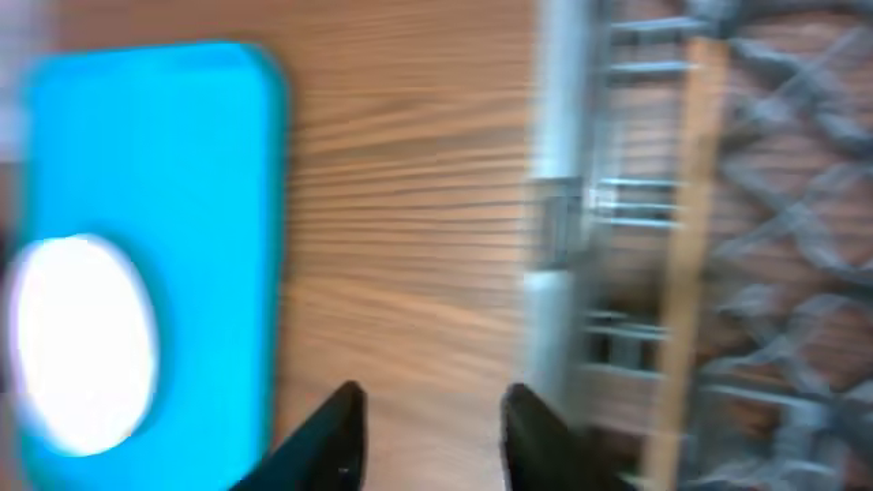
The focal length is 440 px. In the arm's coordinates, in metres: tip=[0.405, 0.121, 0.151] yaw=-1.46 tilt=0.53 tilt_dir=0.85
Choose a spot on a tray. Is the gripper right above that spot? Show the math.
Tray: at (152, 137)
Spot straight below the gripper: (541, 296)
Error right in the picture ≈ -0.319 m
Error up in the picture ≈ 0.110 m
Picture right, in the arm's axes = (cos(yaw), sin(yaw)) = (cos(-1.46), sin(-1.46)) = (0.111, -0.994)
Picture up, in the arm's axes = (-sin(yaw), cos(yaw)) = (0.994, 0.111)
Move = error right * picture right + error up * picture up = -0.319 * (0.111, -0.994) + 0.110 * (0.994, 0.111) = (0.074, 0.329) m
Goal = tip + move = (0.405, 0.121) + (0.074, 0.329) = (0.479, 0.450) m
Length of the move = sqrt(0.074^2 + 0.329^2) = 0.337 m
Lined up (within 0.02 m)? 0.337 >= 0.02, so no
